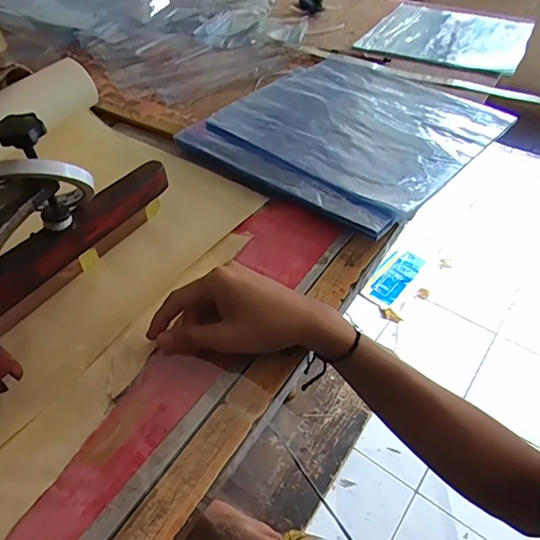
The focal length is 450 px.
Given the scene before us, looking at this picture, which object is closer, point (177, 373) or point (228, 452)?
point (228, 452)

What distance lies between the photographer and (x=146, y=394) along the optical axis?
1.164 ft

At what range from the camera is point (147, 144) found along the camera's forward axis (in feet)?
1.977

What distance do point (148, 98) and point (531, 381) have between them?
135.8 cm

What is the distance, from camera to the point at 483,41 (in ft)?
2.571

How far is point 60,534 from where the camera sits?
0.293 metres

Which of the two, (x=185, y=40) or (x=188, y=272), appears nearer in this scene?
(x=188, y=272)

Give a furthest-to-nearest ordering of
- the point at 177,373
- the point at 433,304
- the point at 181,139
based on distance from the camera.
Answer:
1. the point at 433,304
2. the point at 181,139
3. the point at 177,373

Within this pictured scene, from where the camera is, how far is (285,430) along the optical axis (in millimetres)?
1209

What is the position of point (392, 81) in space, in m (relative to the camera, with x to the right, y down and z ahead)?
(0.183, -0.281, 0.666)

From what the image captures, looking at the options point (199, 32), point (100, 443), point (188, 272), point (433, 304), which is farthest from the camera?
point (433, 304)

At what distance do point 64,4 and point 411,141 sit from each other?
0.776 metres

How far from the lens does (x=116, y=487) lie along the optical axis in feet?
1.031

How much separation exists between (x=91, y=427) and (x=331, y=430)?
95.0cm

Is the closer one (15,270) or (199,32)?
(15,270)

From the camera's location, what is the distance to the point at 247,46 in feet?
2.571

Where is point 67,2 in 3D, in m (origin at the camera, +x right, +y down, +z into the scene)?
(-0.405, -0.536, 0.893)

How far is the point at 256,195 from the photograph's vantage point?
527mm

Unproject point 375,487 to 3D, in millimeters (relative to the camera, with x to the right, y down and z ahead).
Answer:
(262, 541, 1112)

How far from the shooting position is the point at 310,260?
0.458 meters

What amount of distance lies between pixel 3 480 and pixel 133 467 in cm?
9.2

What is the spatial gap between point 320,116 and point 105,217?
32.1 cm

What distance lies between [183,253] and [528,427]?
1376 mm
